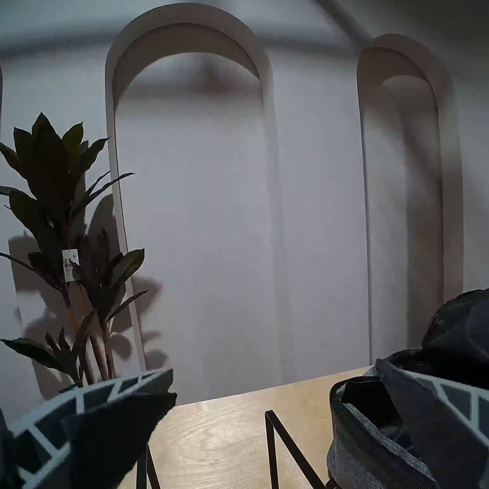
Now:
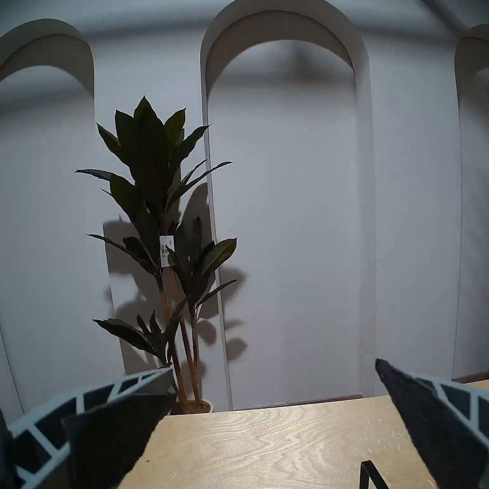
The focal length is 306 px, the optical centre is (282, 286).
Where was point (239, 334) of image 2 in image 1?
[158, 346]
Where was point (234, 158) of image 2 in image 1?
[138, 170]
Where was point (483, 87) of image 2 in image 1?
[388, 96]
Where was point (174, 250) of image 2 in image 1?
[79, 264]
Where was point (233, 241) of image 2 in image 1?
[141, 251]
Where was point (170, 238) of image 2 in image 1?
[74, 252]
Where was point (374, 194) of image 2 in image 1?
[282, 201]
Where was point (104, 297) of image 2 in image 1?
[13, 316]
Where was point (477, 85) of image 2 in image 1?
[382, 94]
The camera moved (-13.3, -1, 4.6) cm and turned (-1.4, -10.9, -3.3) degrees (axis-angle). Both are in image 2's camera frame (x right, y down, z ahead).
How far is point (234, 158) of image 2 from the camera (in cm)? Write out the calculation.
Match in image 1: (138, 170)
Lens distortion: too large to triangulate
Depth ~ 153.9 cm
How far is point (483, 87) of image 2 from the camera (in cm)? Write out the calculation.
Match in image 1: (388, 96)
Lens distortion: too large to triangulate
Depth ~ 163.0 cm
